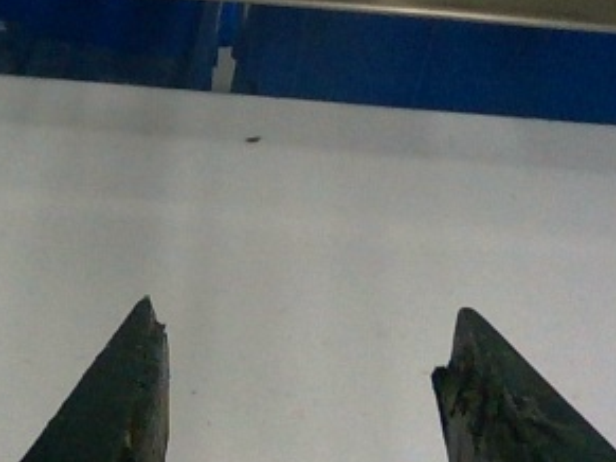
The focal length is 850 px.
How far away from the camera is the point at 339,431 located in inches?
11.92

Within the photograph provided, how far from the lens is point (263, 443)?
0.972 ft

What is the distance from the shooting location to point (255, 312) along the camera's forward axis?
0.33 m

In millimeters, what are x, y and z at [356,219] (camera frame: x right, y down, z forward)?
(20, -5, 363)

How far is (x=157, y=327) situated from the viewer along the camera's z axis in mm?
95

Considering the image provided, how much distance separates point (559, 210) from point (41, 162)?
0.740 ft

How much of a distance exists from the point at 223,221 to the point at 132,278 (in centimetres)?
4.6

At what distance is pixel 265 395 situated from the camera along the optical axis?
308 millimetres

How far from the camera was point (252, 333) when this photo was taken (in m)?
0.32

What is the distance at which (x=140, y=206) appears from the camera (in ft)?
1.16

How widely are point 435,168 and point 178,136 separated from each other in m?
0.12

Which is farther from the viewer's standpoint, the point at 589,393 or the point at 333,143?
the point at 333,143

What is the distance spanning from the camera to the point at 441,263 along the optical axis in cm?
35.4

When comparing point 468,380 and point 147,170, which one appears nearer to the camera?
point 468,380

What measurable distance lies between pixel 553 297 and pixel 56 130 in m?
0.22

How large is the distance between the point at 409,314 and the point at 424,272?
0.072ft

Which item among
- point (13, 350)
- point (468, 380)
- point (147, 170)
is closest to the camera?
point (468, 380)

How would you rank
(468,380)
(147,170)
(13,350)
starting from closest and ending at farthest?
(468,380) → (13,350) → (147,170)

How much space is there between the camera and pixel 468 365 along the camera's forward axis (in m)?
0.09

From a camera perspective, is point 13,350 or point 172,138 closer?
point 13,350

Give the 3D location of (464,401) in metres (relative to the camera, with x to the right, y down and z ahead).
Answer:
(0.016, 0.017, 0.092)

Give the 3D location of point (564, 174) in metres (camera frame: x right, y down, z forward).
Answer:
(0.114, -0.026, 0.394)

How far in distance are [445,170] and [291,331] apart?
112mm
